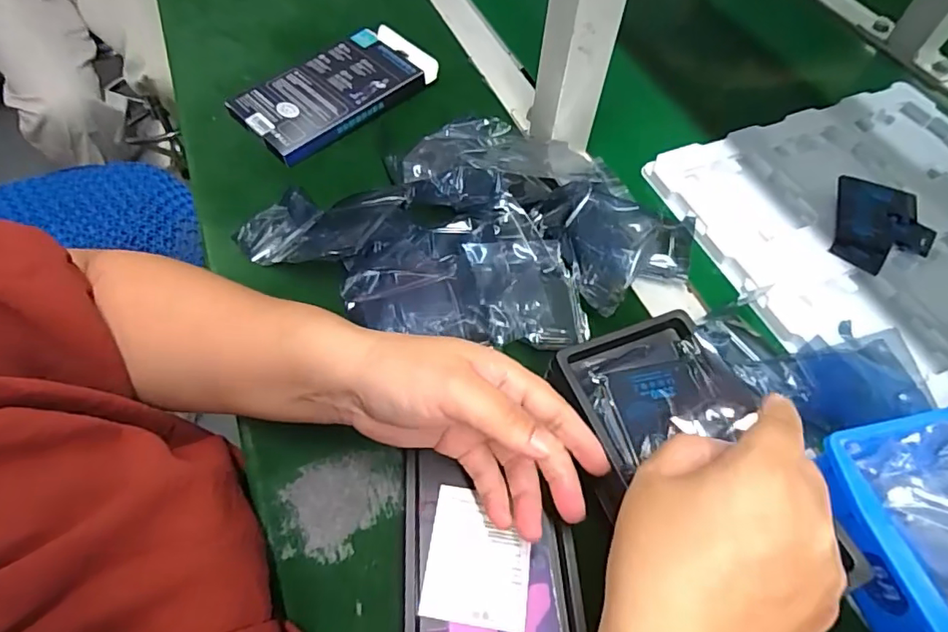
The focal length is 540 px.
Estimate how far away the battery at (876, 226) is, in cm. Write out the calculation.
Edge pixels: (834, 233), (936, 234)
Actual size ≈ 8.3 cm
Size in the image = √((936 − 834)² + (234 − 233)²) = 102 px
Distance from the camera = focal length × actual size ÷ size in the image = 540 × 8.3 ÷ 102 = 43.9 cm
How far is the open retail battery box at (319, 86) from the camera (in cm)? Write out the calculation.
Edge pixels: (255, 134), (419, 48)
Actual size ≈ 18.0 cm
Size in the image = √((419 − 255)² + (134 − 48)²) = 185 px
Distance from the camera = focal length × actual size ÷ size in the image = 540 × 18.0 ÷ 185 = 52.5 cm
